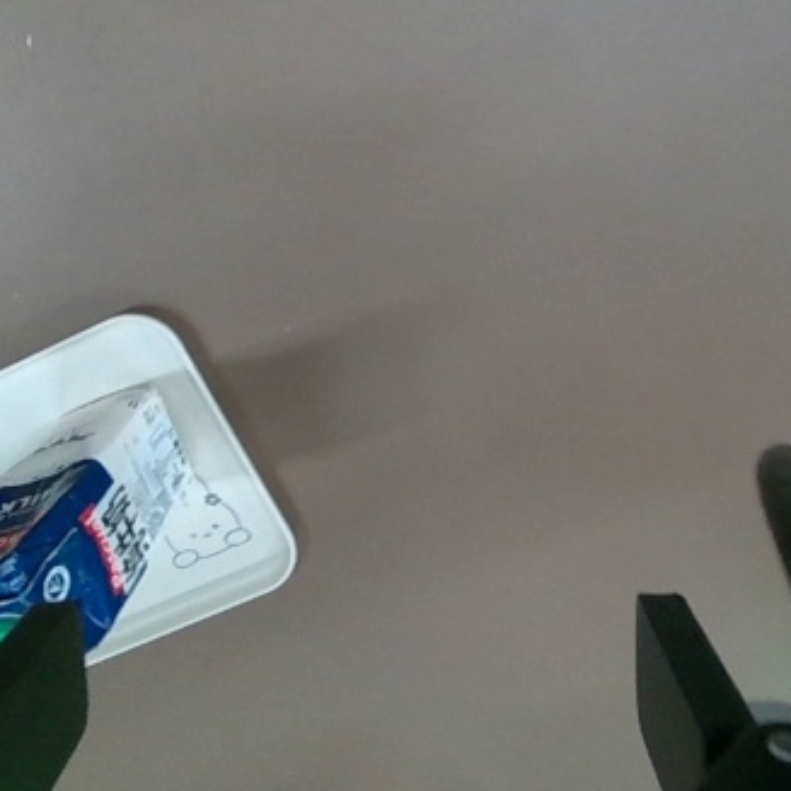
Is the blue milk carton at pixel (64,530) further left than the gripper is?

yep

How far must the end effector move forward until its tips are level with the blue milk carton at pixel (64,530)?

29.2 centimetres

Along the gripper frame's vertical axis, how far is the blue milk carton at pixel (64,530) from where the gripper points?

10.5 centimetres down

